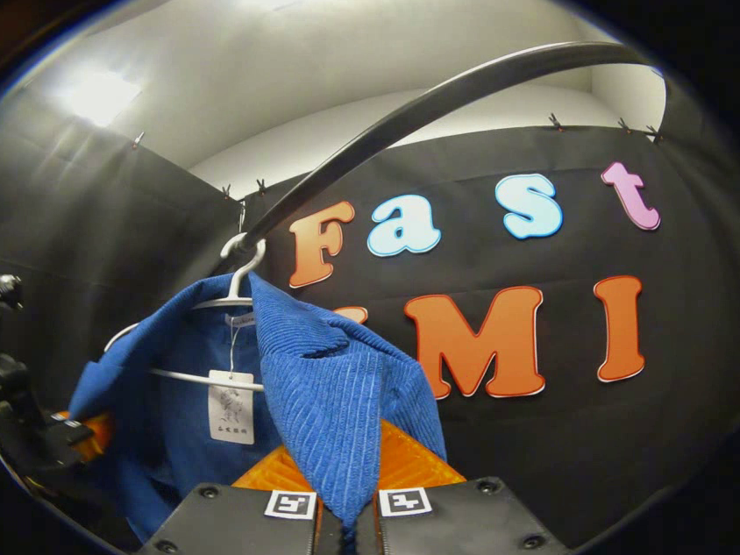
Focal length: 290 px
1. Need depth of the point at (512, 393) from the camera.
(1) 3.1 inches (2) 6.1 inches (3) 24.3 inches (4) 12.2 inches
(3)
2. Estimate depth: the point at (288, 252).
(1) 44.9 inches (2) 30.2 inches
(1)
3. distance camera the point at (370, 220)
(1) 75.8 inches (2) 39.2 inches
(2)
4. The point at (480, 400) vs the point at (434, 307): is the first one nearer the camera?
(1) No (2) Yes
(2)
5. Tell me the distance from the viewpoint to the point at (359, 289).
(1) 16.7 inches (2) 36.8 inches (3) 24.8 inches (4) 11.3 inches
(2)
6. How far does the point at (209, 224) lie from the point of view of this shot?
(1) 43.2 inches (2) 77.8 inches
(1)
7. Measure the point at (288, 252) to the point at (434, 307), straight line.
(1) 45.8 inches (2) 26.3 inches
(2)
